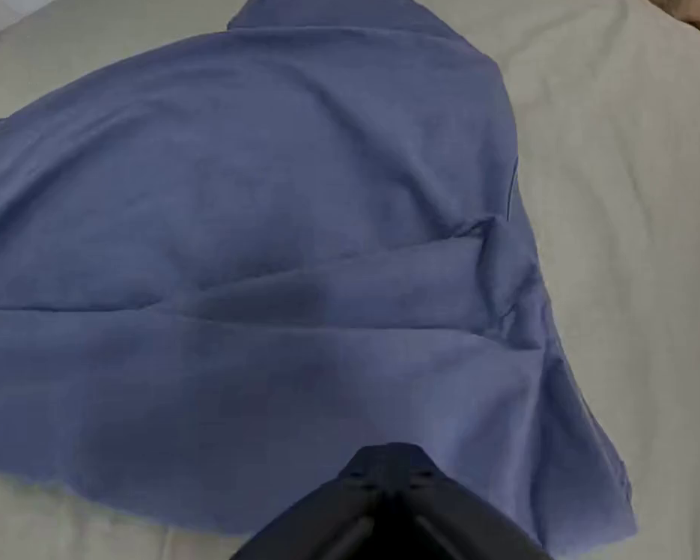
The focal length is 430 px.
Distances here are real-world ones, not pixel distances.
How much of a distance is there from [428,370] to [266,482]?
0.257 feet

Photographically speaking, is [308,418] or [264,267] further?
[264,267]

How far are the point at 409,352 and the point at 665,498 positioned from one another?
5.16 inches

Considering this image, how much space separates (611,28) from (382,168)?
1.051ft

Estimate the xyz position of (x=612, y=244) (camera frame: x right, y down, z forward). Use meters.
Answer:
(0.140, -0.019, 0.199)

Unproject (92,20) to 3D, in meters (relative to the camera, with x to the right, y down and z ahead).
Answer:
(-0.423, -0.409, 0.523)

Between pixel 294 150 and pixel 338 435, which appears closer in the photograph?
pixel 338 435

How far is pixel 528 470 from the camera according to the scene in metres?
0.144

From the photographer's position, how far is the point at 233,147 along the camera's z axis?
0.866 feet

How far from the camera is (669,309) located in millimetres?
175

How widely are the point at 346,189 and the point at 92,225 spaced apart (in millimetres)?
170

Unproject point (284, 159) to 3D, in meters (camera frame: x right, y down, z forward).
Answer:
(-0.040, -0.073, 0.252)

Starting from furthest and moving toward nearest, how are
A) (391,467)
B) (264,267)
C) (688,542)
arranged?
(264,267) → (688,542) → (391,467)

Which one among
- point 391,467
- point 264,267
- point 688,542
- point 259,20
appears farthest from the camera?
point 259,20

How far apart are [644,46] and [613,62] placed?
0.236ft

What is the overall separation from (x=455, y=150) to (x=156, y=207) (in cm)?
18.4

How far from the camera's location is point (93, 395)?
6.95 inches

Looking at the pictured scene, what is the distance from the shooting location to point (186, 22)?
1.373ft

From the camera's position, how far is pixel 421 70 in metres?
0.275

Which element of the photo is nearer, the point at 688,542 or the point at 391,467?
the point at 391,467

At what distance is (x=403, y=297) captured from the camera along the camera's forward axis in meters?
0.187

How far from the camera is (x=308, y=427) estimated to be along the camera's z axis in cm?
16.1

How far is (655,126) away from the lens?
244mm
